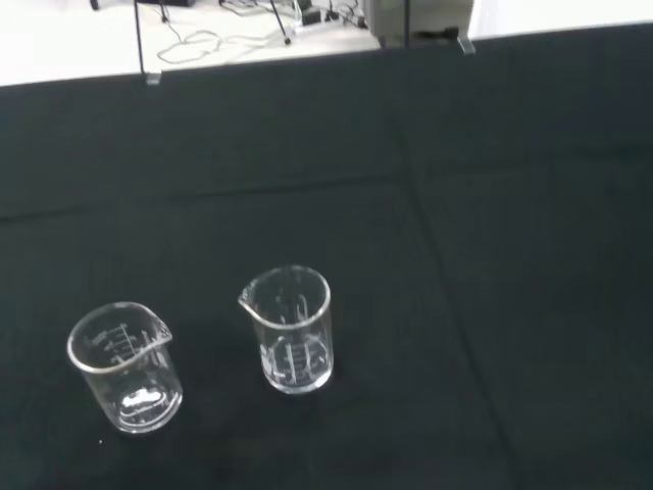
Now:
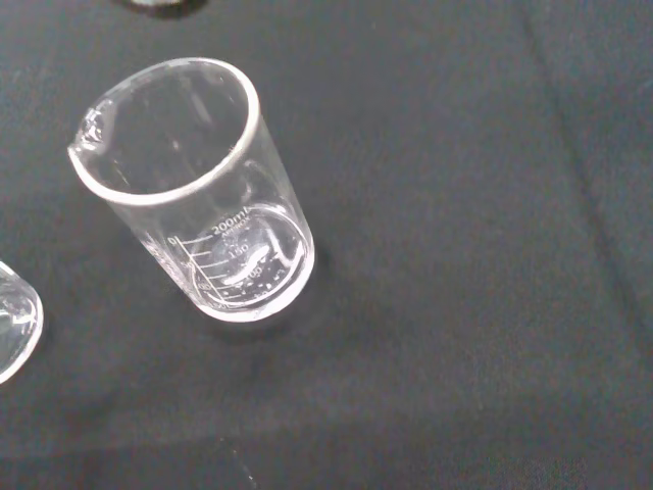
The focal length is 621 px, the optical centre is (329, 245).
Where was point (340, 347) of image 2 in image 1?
[350, 406]
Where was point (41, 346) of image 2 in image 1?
[181, 406]
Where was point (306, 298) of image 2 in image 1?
[330, 382]
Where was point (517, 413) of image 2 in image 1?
[436, 435]
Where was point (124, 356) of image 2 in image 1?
[233, 410]
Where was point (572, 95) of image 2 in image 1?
[458, 287]
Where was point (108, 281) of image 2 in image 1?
[216, 371]
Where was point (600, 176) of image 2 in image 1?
[471, 328]
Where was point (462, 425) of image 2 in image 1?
[411, 440]
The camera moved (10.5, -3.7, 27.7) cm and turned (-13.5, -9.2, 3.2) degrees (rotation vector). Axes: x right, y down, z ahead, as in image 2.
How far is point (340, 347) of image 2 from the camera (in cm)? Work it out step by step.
Same point in image 1: (350, 406)
Lens distortion: small
Corrected for the turn = (350, 406) rotated by (13.5, 9.2, -3.2) degrees = (454, 253)
Shift in x = 454 − 340 = 114 px
Pixels from centre = 454 − 329 = 125 px
Depth = (focal length × move right − pixels from centre × move ahead) / shift = (621 × 10.5 − 125 × 27.7) / 114 = (6520.5 − 3462.5) / 114 = 3058 / 114 = 26.8 cm
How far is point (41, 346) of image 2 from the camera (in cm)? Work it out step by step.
Same point in image 1: (181, 406)
Lens distortion: small
Corrected for the turn = (181, 406) rotated by (13.5, 9.2, -3.2) degrees = (291, 259)
Shift in x = 291 − 41 = 250 px
Pixels from centre = 291 − 329 = -38 px
Depth = (focal length × move right − pixels from centre × move ahead) / shift = (621 × 10.5 − (-38) × 27.7) / 250 = (6520.5 − (-1052.6)) / 250 = 7573.1 / 250 = 30.3 cm
